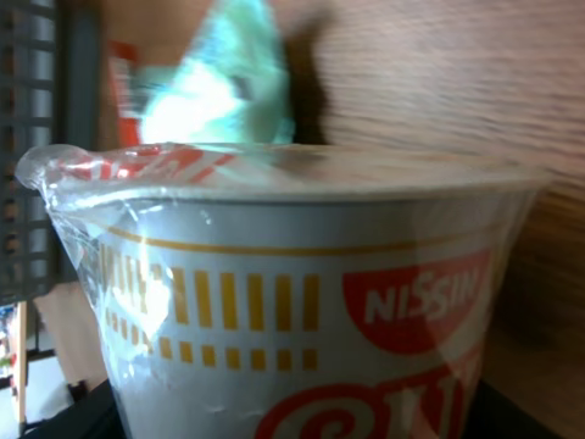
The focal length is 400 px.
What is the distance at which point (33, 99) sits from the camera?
0.385m

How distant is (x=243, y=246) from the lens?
0.173 feet

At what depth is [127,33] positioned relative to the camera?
34.7cm

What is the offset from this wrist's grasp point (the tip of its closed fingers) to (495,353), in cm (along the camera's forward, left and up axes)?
(2.0, -5.9, -0.5)

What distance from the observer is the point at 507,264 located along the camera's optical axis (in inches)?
4.35

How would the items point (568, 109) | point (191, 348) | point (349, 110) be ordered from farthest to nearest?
1. point (349, 110)
2. point (568, 109)
3. point (191, 348)

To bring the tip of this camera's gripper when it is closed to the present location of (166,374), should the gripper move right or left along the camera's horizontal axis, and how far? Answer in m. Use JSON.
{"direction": "left", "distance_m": 0.020}

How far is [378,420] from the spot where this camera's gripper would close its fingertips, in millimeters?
39

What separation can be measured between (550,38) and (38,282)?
499 mm

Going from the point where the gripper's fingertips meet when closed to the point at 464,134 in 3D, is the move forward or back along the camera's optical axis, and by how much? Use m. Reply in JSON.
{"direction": "forward", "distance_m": 0.026}

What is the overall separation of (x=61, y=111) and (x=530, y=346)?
449 mm

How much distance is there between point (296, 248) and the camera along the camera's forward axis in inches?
2.06

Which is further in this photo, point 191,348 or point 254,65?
point 254,65

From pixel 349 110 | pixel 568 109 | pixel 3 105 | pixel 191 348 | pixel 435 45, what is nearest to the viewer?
pixel 191 348

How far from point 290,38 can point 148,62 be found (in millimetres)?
180

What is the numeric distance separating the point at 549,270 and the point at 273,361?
0.087m

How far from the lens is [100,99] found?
408mm

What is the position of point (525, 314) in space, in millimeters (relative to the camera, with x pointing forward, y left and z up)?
(109, -65, -26)

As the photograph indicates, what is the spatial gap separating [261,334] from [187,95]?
0.152 m

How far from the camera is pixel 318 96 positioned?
0.554ft

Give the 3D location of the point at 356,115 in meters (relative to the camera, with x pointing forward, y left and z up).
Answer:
(0.154, -0.025, 0.041)

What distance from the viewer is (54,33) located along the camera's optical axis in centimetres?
38.3

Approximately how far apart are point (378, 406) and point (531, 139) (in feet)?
0.287

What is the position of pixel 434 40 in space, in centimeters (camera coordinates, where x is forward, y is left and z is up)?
(12.8, -4.6, 5.8)

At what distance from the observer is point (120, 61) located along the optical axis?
219 millimetres

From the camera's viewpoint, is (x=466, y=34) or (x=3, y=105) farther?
(x=3, y=105)

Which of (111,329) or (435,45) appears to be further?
(435,45)
